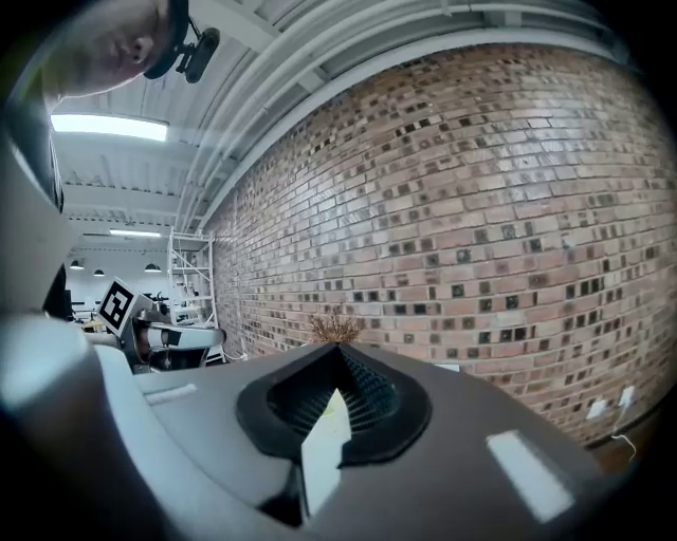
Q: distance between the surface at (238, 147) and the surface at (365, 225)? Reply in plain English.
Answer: The actual distance between the surface at (238, 147) and the surface at (365, 225) is close to 2203 mm.
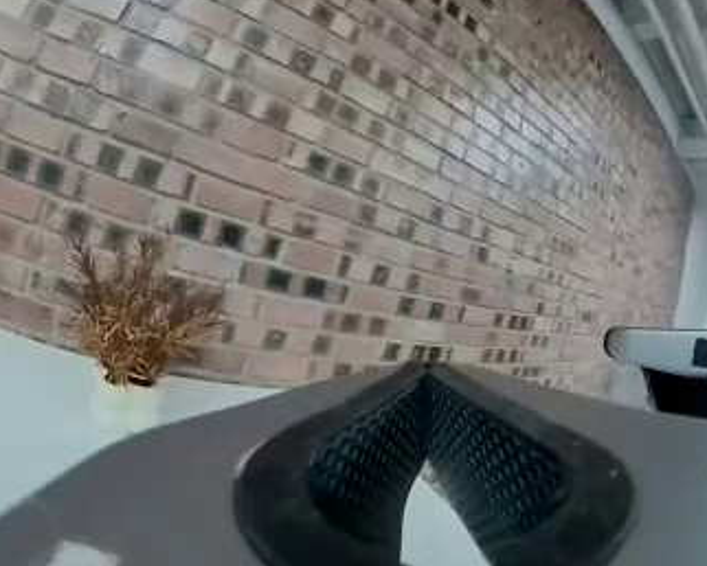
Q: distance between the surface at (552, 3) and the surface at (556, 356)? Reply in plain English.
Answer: The actual distance between the surface at (552, 3) and the surface at (556, 356) is close to 1401 mm.
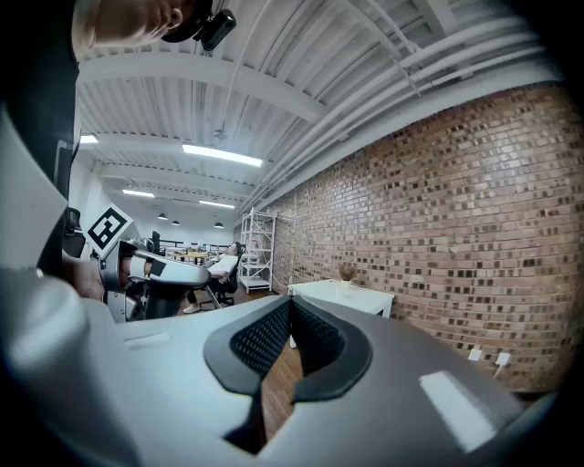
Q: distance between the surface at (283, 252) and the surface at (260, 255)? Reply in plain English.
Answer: The actual distance between the surface at (283, 252) and the surface at (260, 255) is close to 1230 mm.
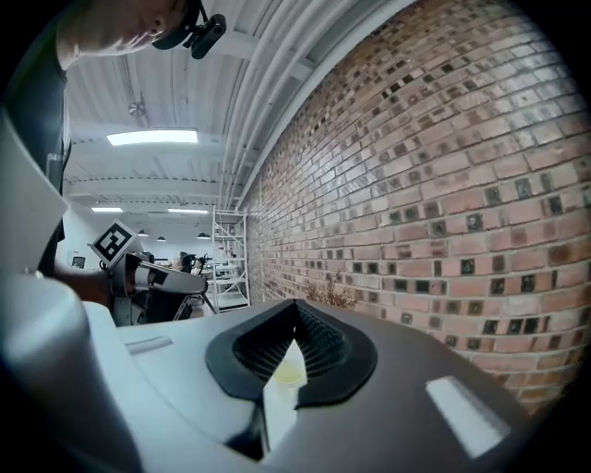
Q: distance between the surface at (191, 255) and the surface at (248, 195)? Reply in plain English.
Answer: The actual distance between the surface at (191, 255) and the surface at (248, 195) is close to 1462 mm.
